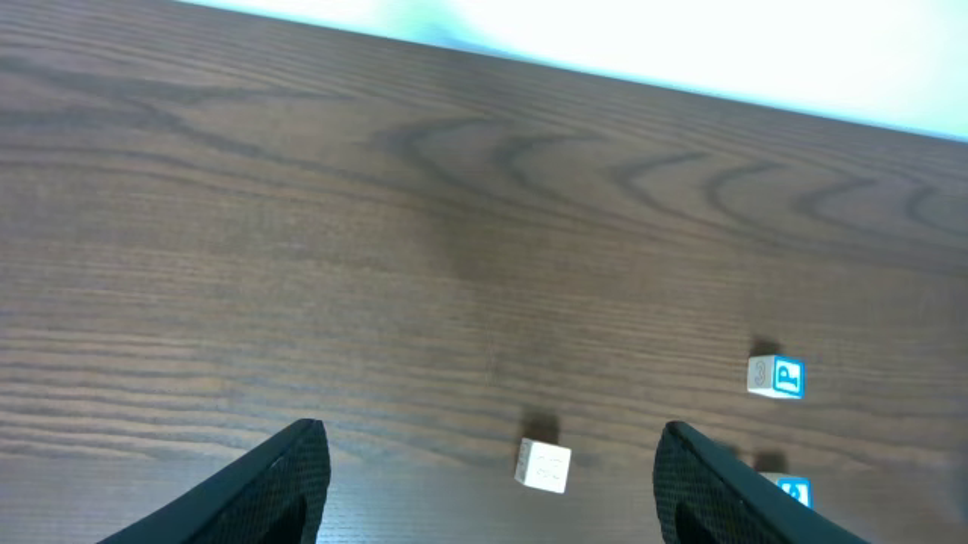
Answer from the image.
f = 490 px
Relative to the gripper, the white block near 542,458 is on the right.
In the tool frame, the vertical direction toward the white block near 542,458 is down.
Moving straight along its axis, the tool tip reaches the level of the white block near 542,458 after 0.183 metres.
